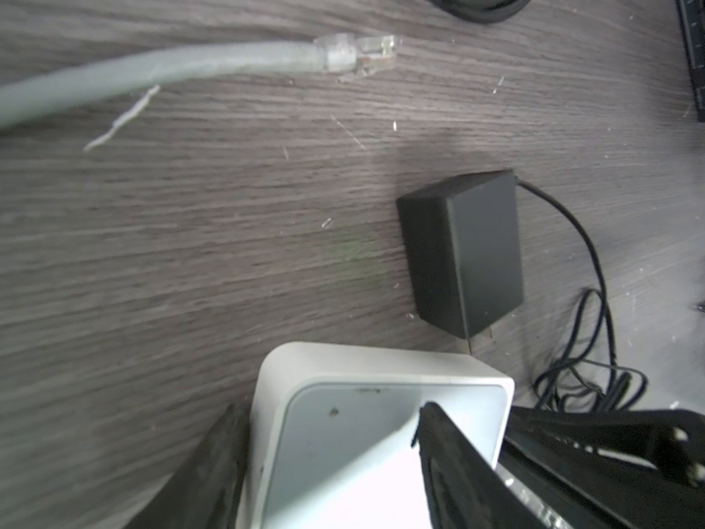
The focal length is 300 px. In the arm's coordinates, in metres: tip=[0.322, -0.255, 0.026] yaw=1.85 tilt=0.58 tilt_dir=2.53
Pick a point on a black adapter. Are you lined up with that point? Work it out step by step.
Black adapter: at (464, 251)
Going straight down, the gripper lands at: (330, 424)
Gap right in the picture ~ 0.044 m
Gap up in the picture ~ 0.051 m
Picture right, in the arm's axes = (cos(yaw), sin(yaw)) = (cos(1.85), sin(1.85)) = (-0.276, 0.961)
Picture up, in the arm's axes = (-sin(yaw), cos(yaw)) = (-0.961, -0.276)
Move = gap right * picture right + gap up * picture up = 0.044 * (-0.276, 0.961) + 0.051 * (-0.961, -0.276) = (-0.061, 0.028) m
New position = tip + move = (0.322, -0.255) + (-0.061, 0.028) = (0.261, -0.227) m
Distance to move = sqrt((-0.061)**2 + 0.028**2) = 0.067 m
Lined up (within 0.02 m)? 0.067 >= 0.02, so no
